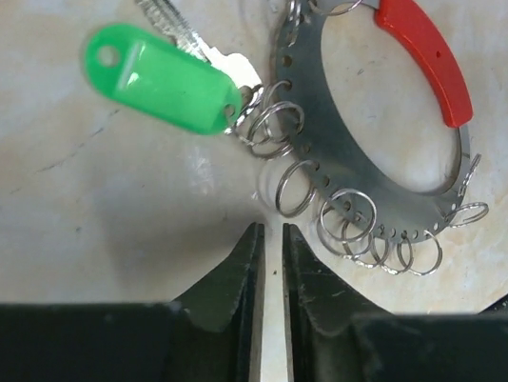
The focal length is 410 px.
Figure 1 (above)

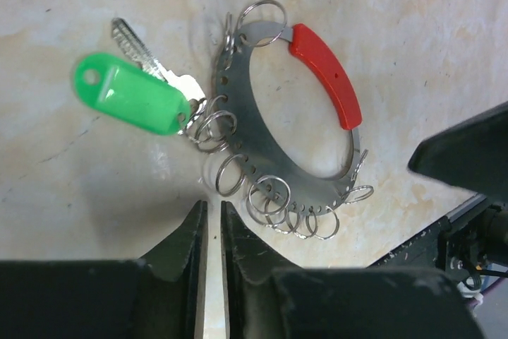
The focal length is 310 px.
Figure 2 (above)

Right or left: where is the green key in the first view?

Left

